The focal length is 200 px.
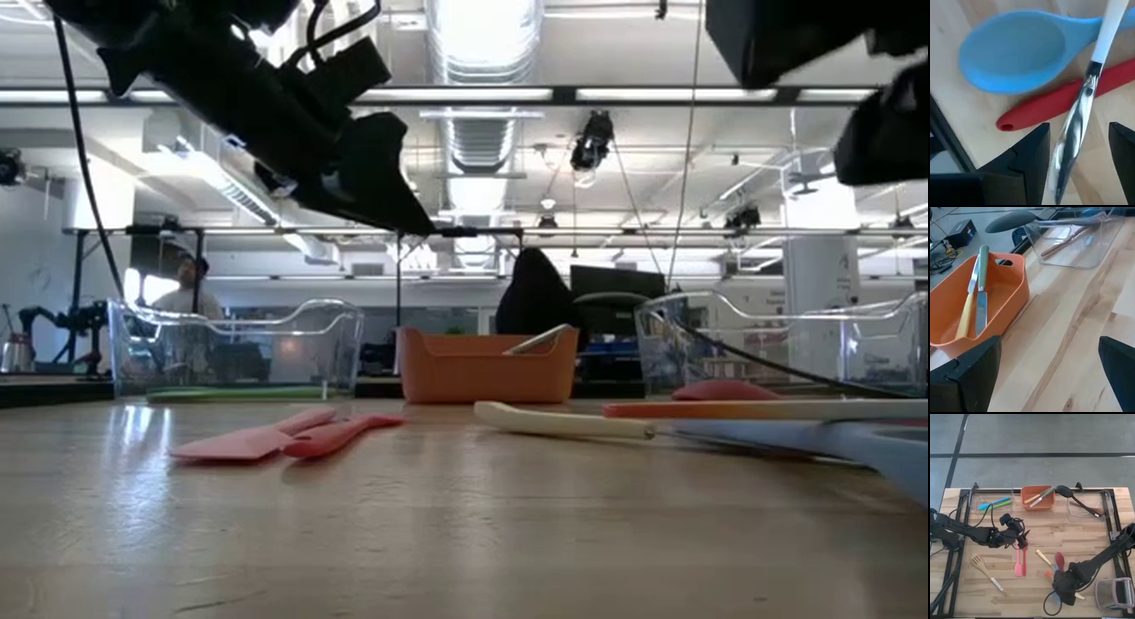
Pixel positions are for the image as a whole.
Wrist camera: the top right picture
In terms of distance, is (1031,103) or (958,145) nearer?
(1031,103)

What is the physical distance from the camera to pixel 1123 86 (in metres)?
0.144

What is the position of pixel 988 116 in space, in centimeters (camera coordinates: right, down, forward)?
(-4.0, 1.3, 19.4)

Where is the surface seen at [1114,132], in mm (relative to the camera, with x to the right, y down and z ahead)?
(41, 15, 93)

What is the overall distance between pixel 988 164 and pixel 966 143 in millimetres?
160

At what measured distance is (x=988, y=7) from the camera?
156mm

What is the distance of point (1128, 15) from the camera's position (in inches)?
4.52

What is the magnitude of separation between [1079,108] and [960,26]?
11.6 centimetres

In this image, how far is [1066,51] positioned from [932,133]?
0.543 feet

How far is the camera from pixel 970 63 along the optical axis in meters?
0.156

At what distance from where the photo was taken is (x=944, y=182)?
0.121 feet

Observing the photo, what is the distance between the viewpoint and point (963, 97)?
0.637 ft

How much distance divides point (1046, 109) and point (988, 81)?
0.164 ft

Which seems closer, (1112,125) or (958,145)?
(1112,125)

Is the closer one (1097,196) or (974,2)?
(974,2)

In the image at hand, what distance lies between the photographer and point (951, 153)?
22.5cm

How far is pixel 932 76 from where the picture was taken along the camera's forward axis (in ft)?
0.641
